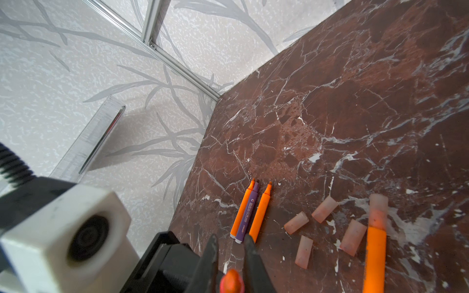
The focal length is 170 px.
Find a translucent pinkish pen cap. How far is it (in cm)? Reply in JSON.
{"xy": [378, 200], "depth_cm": 18.5}
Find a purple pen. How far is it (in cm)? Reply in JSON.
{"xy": [253, 197], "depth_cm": 34.1}
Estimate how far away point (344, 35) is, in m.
0.35
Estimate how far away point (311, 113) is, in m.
0.33
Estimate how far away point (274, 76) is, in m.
0.50
